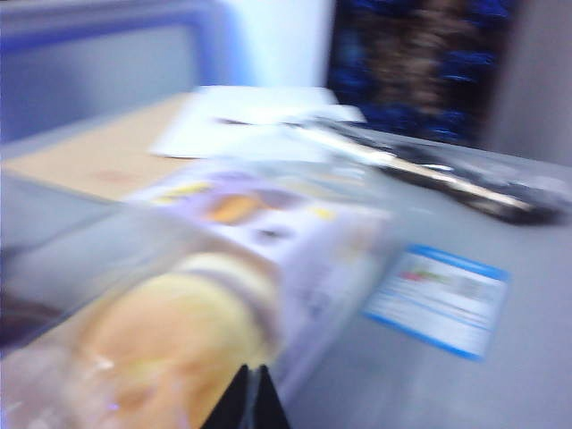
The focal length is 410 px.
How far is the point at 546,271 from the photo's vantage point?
8.07 inches

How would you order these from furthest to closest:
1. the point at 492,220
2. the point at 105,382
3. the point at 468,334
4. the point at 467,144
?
the point at 467,144 > the point at 492,220 > the point at 468,334 > the point at 105,382

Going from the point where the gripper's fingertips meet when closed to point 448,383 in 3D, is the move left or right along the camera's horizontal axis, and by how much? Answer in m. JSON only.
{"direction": "right", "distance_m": 0.067}

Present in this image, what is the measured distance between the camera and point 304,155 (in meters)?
0.324

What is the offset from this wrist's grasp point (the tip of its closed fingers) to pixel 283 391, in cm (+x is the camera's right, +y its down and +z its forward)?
(0.6, 2.7, 5.2)

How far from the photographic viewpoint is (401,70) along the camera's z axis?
50.6cm

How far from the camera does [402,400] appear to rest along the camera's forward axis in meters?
0.144

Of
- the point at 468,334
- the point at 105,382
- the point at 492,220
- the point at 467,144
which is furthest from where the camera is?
the point at 467,144

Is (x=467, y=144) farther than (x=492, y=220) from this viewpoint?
Yes

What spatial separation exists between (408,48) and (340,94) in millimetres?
98

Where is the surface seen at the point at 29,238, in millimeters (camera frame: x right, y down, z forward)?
(-148, 14, 232)

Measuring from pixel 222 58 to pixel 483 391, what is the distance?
2.410ft

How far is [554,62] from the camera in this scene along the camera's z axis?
523 millimetres

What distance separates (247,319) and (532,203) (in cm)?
20.0

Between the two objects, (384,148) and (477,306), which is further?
(384,148)

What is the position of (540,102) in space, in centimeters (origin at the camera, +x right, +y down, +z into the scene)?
(33.7, -15.0, 55.2)

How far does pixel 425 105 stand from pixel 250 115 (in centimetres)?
22.5

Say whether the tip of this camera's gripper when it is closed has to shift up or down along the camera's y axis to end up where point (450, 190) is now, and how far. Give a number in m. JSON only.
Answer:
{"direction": "up", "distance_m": 0.052}

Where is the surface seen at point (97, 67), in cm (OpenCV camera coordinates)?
(-26.7, -20.2, 56.5)

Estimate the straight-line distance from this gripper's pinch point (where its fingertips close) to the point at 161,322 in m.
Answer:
0.037

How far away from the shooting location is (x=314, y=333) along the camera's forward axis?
6.56 inches

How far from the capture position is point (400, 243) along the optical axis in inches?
8.87

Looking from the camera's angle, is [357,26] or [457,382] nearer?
[457,382]

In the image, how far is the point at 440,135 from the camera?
0.493 meters

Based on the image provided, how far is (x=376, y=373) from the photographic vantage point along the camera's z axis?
15.4cm

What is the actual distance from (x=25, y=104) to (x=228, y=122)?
297 mm

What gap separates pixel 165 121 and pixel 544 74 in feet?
1.590
